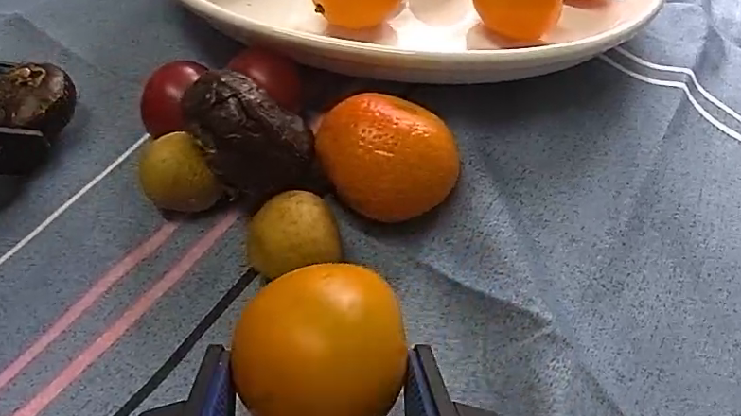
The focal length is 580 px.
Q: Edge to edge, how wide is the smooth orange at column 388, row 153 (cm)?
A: 3.8
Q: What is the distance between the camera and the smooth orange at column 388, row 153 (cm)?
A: 16.2
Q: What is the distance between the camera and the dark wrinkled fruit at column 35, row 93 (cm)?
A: 19.3
